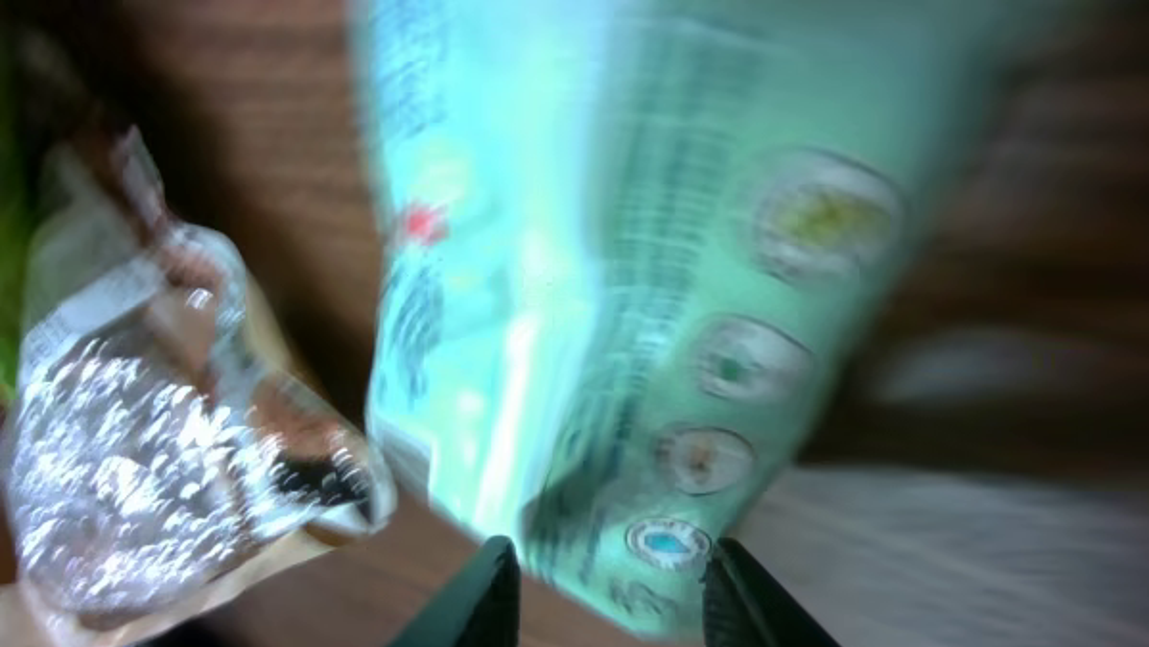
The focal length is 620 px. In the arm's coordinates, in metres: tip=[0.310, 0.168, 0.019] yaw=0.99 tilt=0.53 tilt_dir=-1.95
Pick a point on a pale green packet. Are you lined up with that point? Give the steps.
Pale green packet: pixel (666, 164)
Spot straight below the gripper: (651, 509)
Gap right in the picture: about -0.003 m
Gap up in the picture: about 0.056 m
Picture right, in the arm's axes = (cos(yaw), sin(yaw)) = (cos(0.99), sin(0.99)) = (0.549, 0.836)
Picture up, in the arm's axes = (-sin(yaw), cos(yaw)) = (-0.836, 0.549)
Move = gap right * picture right + gap up * picture up = -0.003 * (0.549, 0.836) + 0.056 * (-0.836, 0.549) = (-0.048, 0.028) m
New position = tip + move = (0.310, 0.168) + (-0.048, 0.028) = (0.262, 0.196) m
Distance to move = sqrt((-0.048)^2 + 0.028^2) = 0.056 m
Lined up (within 0.02 m)? 0.056 >= 0.02, so no
